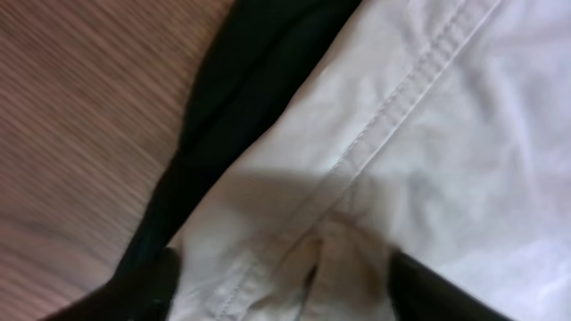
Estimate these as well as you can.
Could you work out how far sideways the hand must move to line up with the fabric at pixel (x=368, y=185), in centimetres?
2.8 to the right
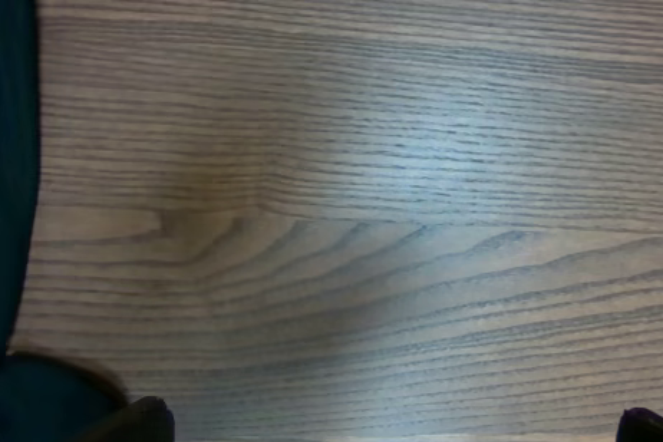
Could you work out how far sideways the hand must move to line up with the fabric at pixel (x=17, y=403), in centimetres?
18.5 to the left
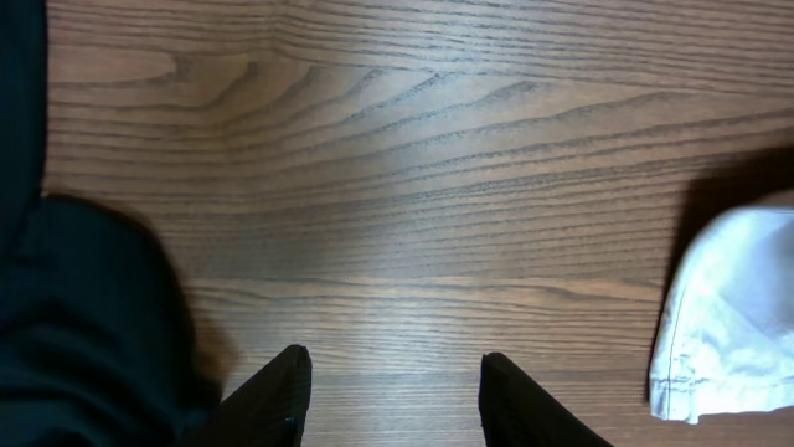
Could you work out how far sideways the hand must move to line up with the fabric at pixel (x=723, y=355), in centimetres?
23.6 to the right
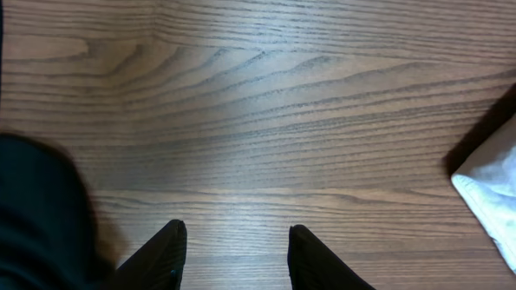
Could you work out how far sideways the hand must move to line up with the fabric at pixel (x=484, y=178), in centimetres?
22.5 to the right
